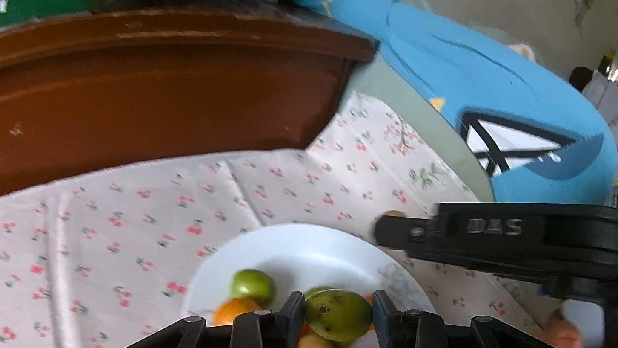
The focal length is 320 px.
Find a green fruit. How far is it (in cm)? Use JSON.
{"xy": [336, 314], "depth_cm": 14.1}
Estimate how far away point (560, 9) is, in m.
1.006
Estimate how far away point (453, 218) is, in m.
0.124
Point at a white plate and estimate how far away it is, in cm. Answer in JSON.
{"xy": [301, 257], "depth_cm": 27.5}
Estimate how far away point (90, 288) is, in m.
0.181
